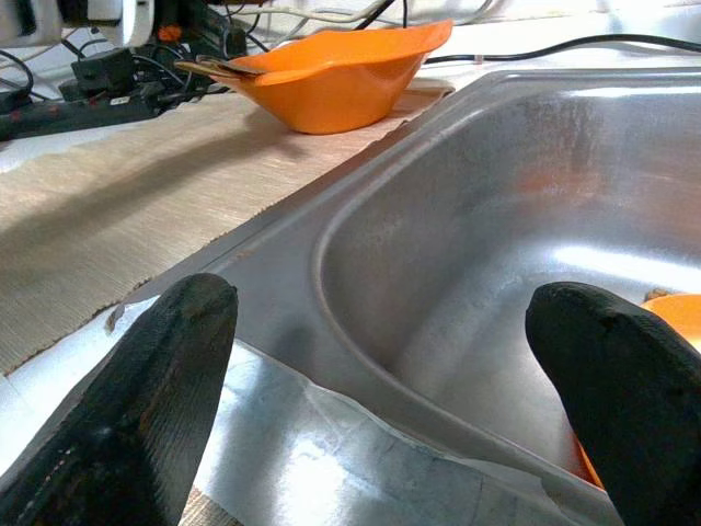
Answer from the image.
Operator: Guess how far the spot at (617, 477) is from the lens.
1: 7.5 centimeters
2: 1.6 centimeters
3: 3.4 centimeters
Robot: 1
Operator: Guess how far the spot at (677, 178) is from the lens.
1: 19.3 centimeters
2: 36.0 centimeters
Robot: 2
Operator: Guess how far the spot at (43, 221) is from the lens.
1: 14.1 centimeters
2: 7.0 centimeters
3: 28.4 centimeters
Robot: 3
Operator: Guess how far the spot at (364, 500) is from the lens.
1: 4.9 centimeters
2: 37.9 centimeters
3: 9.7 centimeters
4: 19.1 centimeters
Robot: 3
